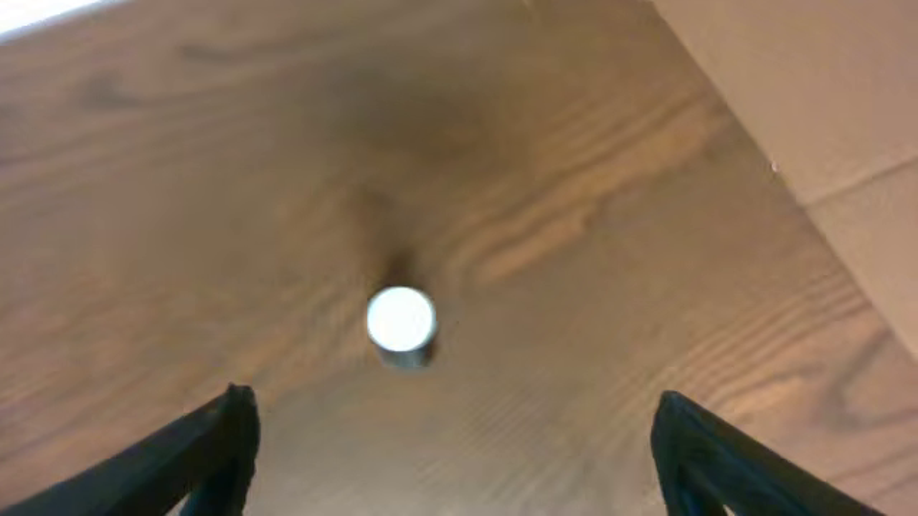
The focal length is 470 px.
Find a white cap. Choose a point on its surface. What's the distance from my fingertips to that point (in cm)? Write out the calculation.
Where the fingertips would meet: at (453, 426), depth ≈ 9.5 cm
White cap: at (399, 310), depth ≈ 23.2 cm
Ahead = object depth - fingertip depth = 23.2 - 9.5 = 13.7 cm
Right of the fingertips ≈ -2.7 cm
Down from the fingertips ≈ -0.8 cm
Total distance = √(ahead² + right² + down²) = √(13.7² + (-2.7)² + (-0.8)²) = 14.0 cm
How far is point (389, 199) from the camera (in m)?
0.36
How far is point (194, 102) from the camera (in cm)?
36.5
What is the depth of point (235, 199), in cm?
34.9
